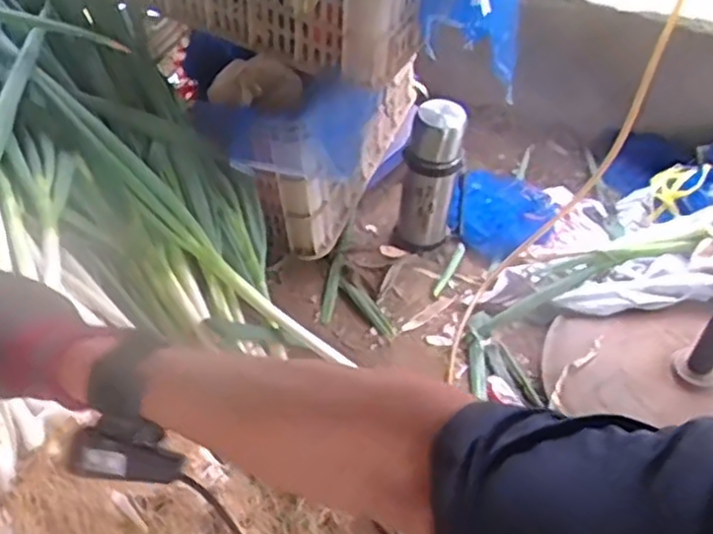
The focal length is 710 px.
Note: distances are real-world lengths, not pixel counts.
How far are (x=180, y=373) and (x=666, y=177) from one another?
1.213 metres

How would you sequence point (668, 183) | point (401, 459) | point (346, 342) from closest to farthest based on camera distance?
point (401, 459), point (346, 342), point (668, 183)

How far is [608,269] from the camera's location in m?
1.267

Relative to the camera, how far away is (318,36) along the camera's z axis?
1039mm

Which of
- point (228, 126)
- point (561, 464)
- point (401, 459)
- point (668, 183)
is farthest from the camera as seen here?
point (668, 183)

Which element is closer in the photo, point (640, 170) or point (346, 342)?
point (346, 342)

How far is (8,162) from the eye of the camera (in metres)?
0.901

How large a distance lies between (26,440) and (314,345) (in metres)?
0.587

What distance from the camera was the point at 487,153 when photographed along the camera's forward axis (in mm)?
1642

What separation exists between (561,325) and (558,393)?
0.448 ft

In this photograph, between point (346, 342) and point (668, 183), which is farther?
point (668, 183)

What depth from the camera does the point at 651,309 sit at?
3.988 ft

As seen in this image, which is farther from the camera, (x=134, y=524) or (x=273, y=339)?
(x=273, y=339)

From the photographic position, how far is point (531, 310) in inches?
50.07

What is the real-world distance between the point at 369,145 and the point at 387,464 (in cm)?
106.5

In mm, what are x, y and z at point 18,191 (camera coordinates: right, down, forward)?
(-426, -95, 867)

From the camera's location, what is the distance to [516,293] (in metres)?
1.286

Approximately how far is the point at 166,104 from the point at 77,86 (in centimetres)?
13.9

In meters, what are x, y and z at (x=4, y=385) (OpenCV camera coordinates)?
(-0.212, 0.072, 0.409)

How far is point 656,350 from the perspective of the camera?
116.9 cm

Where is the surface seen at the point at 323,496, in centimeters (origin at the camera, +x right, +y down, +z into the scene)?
(-1.8, 12.5, 38.2)

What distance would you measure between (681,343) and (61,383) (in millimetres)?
1042

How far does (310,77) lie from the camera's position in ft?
3.538
